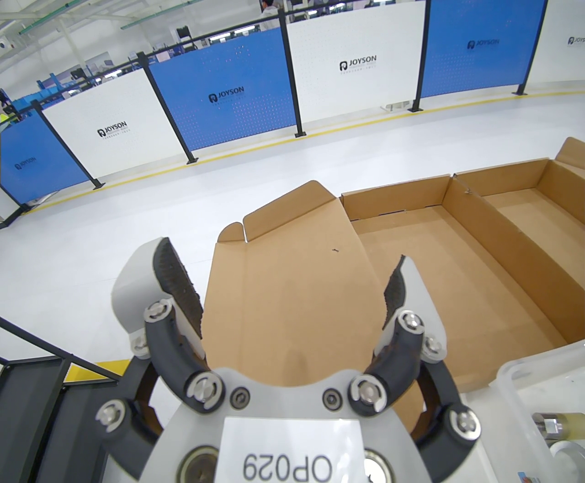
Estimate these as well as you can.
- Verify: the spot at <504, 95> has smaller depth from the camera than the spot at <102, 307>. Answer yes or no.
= no
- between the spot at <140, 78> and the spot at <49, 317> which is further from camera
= spot at <140, 78>
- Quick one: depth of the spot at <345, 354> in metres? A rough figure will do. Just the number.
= 0.2
